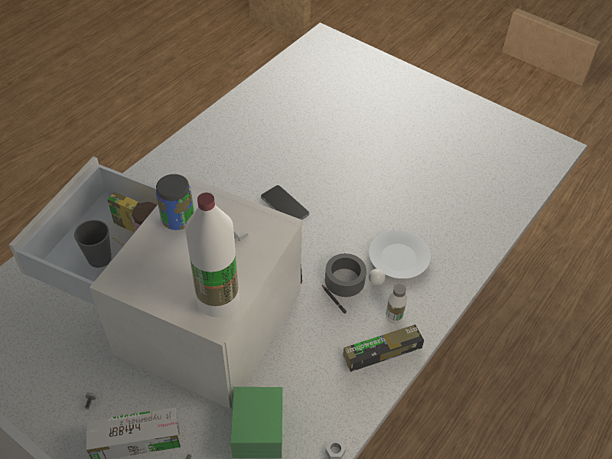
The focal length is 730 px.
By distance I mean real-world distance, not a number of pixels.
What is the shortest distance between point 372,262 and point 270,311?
367mm

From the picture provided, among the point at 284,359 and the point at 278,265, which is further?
the point at 284,359

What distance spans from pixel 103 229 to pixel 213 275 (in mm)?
444

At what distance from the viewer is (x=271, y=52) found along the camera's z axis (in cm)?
355.3

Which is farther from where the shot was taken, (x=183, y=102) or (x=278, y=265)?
(x=183, y=102)

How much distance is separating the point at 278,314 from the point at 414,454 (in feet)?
2.661

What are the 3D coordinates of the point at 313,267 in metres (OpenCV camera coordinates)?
(0.019, 0.100, 1.929)

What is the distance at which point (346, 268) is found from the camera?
192.5 centimetres

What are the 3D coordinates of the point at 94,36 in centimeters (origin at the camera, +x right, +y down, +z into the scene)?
(-104.3, -95.2, 360.5)

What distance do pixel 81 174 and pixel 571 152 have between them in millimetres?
1433

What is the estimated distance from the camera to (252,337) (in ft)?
5.295

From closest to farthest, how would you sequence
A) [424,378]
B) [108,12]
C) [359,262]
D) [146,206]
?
[146,206] < [359,262] < [424,378] < [108,12]

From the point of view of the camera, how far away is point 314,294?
6.144 feet

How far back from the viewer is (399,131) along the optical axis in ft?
7.473

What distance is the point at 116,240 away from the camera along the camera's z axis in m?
1.776

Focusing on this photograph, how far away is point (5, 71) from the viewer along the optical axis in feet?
11.203

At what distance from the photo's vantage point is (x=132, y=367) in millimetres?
1727
